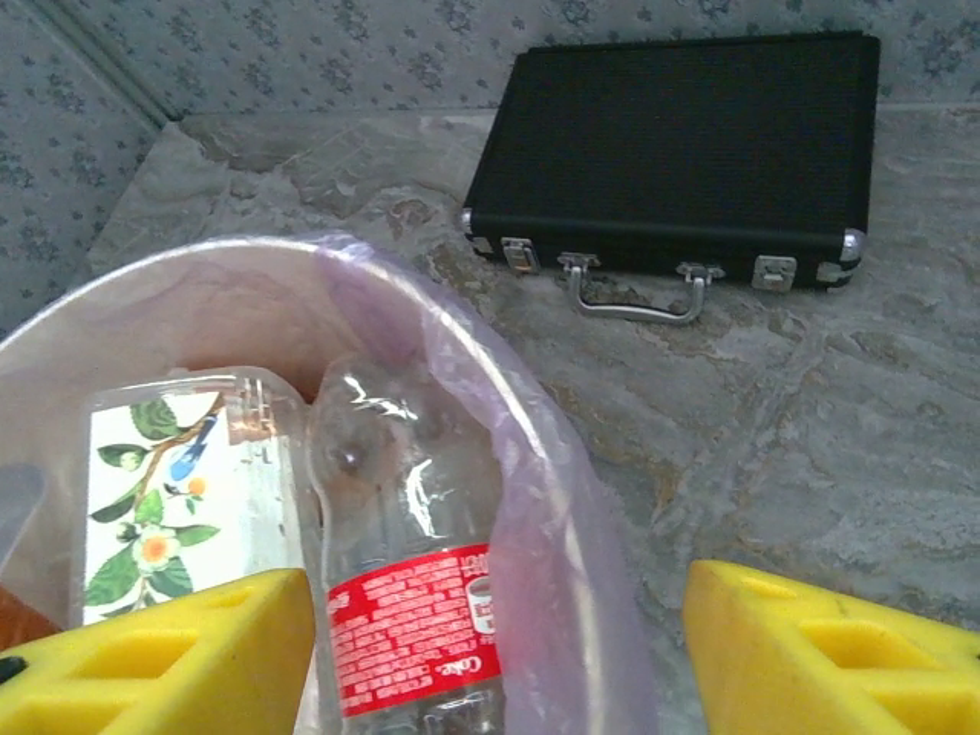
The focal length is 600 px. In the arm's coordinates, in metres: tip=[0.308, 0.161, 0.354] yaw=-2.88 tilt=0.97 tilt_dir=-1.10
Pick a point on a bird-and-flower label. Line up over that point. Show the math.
Bird-and-flower label: at (164, 506)
Spot straight below the gripper: (549, 617)
Gap right in the picture ~ -0.101 m
Gap up in the picture ~ 0.031 m
Picture right, in the arm's axes = (cos(yaw), sin(yaw)) = (cos(-2.88), sin(-2.88)) = (-0.966, -0.259)
Picture up, in the arm's axes = (-sin(yaw), cos(yaw)) = (0.259, -0.966)
Move = gap right * picture right + gap up * picture up = -0.101 * (-0.966, -0.259) + 0.031 * (0.259, -0.966) = (0.106, -0.004) m
New position = tip + move = (0.308, 0.161) + (0.106, -0.004) = (0.414, 0.157) m
Distance to move = sqrt(0.106**2 + (-0.004)**2) = 0.106 m
Lined up before the move (within 0.02 m)? 0.106 >= 0.02, so no
